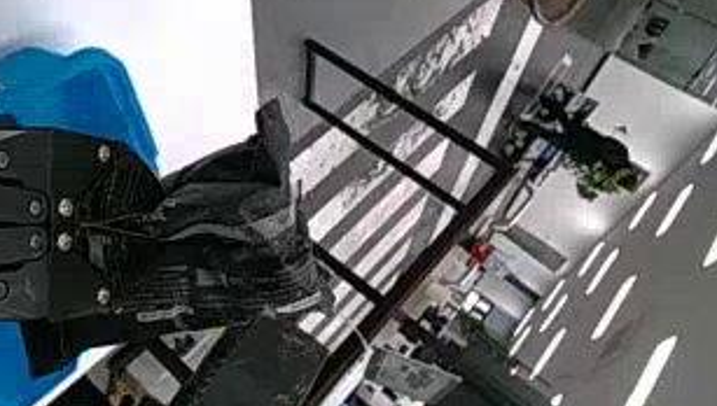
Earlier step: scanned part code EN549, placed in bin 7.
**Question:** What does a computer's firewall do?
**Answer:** Filters network traffic.

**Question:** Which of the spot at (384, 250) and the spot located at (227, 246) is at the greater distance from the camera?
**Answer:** the spot at (384, 250)

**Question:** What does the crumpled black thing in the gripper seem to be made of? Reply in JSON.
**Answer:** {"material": "thin plastic or fabric"}

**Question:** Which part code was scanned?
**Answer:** The scanned part code was EN549.

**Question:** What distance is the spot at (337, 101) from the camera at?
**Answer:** about 2.53 meters

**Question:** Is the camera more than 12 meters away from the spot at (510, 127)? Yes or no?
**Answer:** no

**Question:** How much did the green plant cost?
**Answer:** Can't tell from a photo.

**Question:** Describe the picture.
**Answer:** A black gripper with screws is near a crumpled black item, with blue shapes beside it and a tilted view of a bright room with a plant, a dark-framed structure and striped light behind.

